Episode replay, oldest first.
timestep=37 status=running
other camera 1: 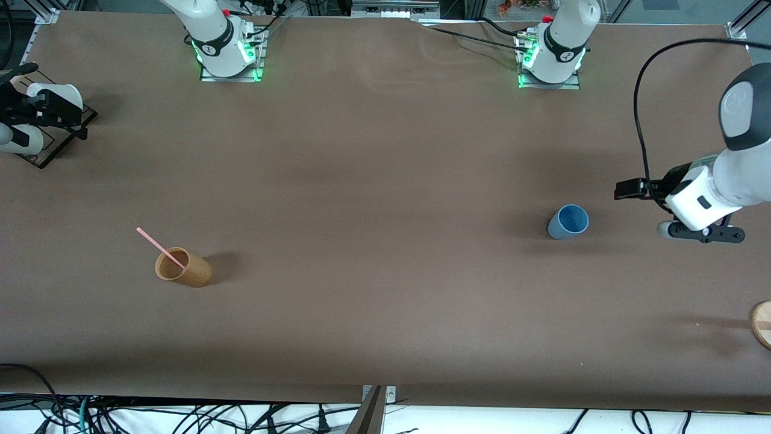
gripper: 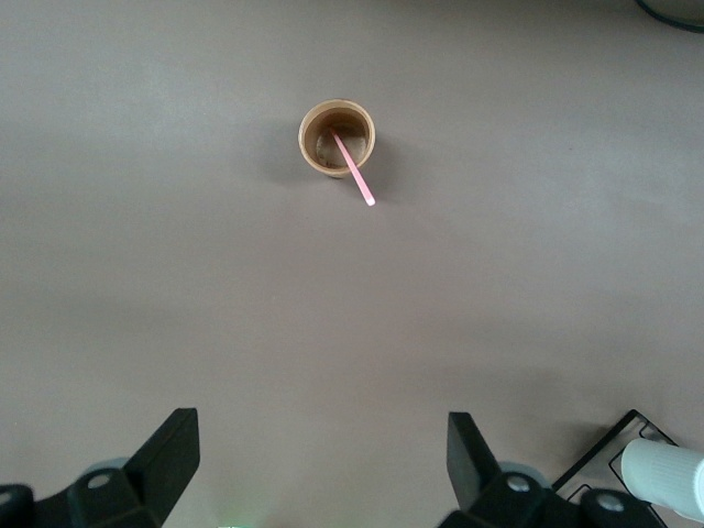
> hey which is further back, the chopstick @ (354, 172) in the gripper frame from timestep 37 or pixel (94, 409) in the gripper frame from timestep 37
Pixel (94, 409) in the gripper frame from timestep 37.
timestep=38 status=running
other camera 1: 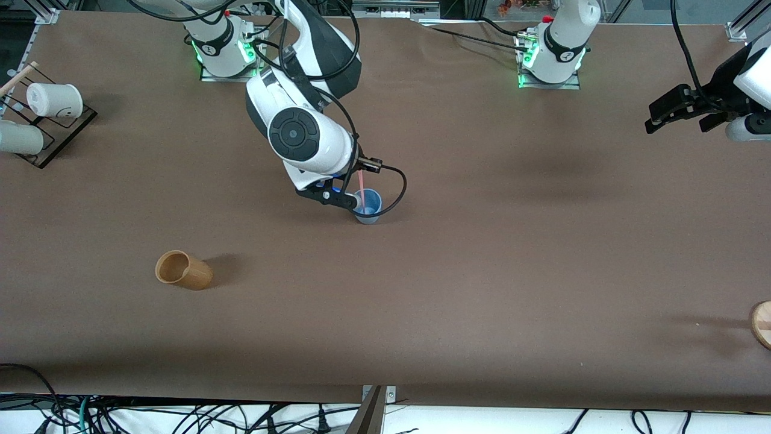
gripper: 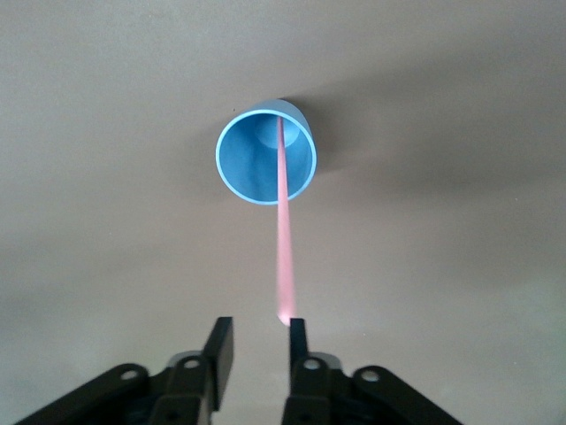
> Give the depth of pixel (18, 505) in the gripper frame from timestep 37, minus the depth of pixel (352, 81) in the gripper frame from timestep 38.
-9.4 inches.
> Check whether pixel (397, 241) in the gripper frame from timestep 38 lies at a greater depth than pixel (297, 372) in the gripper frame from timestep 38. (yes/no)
Yes.
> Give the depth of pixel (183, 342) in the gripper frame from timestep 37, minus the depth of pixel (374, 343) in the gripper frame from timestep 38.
4.9 inches.
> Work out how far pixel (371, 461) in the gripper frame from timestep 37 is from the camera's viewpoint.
26.3 inches.
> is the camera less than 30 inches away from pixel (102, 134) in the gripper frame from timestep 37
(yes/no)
Yes.
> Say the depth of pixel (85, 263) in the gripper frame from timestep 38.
18.5 inches.
